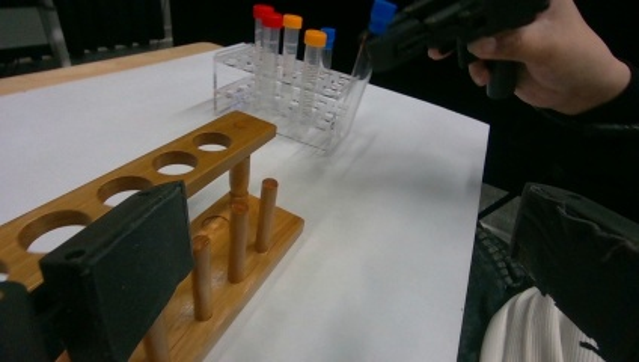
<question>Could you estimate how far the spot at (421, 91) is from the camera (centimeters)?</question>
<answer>Roughly 97.5 cm from the viewpoint.</answer>
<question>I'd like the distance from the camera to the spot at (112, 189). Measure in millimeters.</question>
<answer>It's 152 mm away.</answer>
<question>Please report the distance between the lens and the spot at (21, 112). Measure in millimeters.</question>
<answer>I'd estimate 336 mm.</answer>
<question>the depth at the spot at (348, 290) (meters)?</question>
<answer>About 0.229 m.</answer>
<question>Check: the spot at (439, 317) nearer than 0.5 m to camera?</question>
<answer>yes</answer>
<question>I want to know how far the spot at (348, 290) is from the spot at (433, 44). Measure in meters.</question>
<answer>Around 0.186 m, point to point.</answer>
